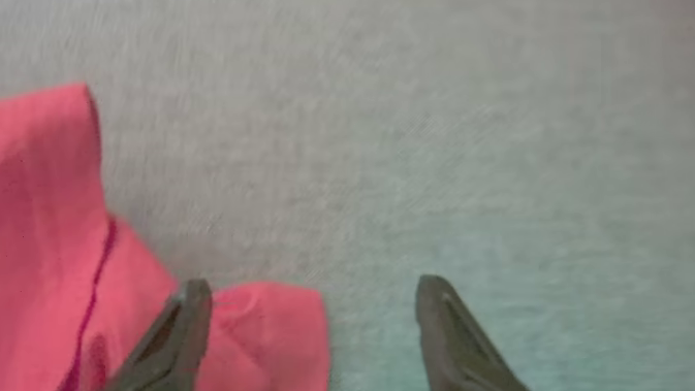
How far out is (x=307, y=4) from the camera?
0.615 ft

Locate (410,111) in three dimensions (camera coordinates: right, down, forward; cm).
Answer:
(1.9, -2.5, 16.3)

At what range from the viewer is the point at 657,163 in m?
0.156

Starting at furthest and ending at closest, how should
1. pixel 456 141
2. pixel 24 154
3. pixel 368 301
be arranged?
1. pixel 456 141
2. pixel 368 301
3. pixel 24 154

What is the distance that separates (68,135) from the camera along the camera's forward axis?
0.371 feet

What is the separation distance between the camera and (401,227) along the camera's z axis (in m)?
0.144

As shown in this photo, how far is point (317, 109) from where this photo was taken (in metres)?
0.163

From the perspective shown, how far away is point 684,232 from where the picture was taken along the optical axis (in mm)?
144

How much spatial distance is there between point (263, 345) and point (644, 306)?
3.85 inches

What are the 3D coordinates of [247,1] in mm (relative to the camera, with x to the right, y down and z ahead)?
(-36, -69, 189)

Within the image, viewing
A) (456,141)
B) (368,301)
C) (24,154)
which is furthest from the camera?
(456,141)

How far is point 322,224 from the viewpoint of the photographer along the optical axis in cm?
14.4

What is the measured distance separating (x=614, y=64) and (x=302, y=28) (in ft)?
0.337

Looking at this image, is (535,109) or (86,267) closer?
(86,267)

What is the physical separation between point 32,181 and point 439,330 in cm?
9.4

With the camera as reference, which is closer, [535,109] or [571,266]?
[571,266]

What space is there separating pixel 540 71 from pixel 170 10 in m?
0.129

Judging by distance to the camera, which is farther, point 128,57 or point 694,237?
point 128,57

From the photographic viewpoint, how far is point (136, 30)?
7.14 inches

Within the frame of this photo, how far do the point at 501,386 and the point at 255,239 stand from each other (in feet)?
0.267

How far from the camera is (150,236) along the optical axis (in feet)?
0.462

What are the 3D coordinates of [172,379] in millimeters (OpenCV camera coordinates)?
(-28, 29, 76)

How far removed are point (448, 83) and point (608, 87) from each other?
0.050m
